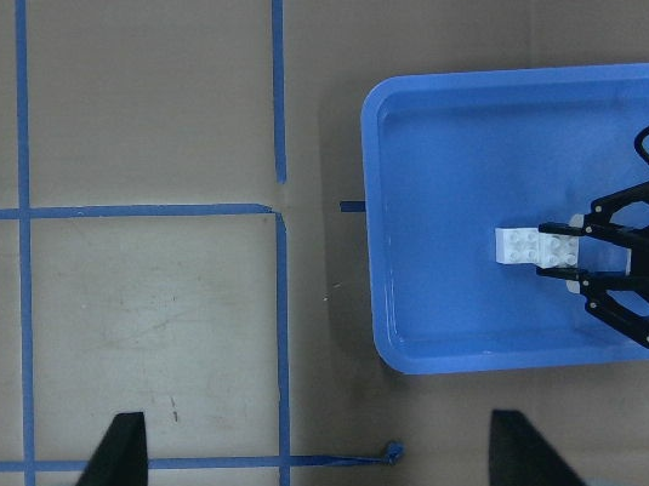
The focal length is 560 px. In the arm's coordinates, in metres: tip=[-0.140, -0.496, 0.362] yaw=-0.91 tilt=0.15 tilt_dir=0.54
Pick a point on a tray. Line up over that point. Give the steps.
Tray: pixel (472, 153)
Spot straight below the gripper: (287, 289)
Offset right in the picture ≈ 0.176 m
Offset up in the picture ≈ 0.125 m
Picture right, in the arm's axes = (cos(yaw), sin(yaw)) = (cos(-0.91), sin(-0.91)) = (0.614, -0.790)
Picture up, in the arm's axes = (-sin(yaw), cos(yaw)) = (0.790, 0.614)
Move = offset right · picture right + offset up · picture up = 0.176 · (0.614, -0.790) + 0.125 · (0.790, 0.614) = (0.207, -0.062) m
Goal = tip + move = (-0.140, -0.496) + (0.207, -0.062) = (0.067, -0.558) m
Distance to move = √(0.207² + (-0.062)²) = 0.216 m
Lined up to begin with (within 0.02 m)? 0.216 ≥ 0.02, so no
